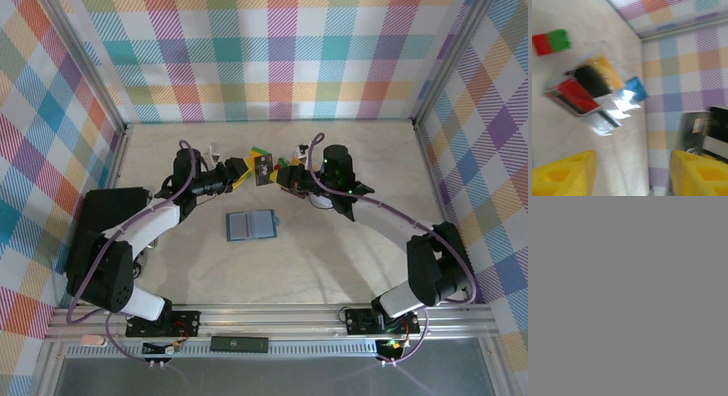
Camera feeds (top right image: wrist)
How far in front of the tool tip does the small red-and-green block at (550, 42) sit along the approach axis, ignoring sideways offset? 21.0 cm
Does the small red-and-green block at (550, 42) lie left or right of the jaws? Left
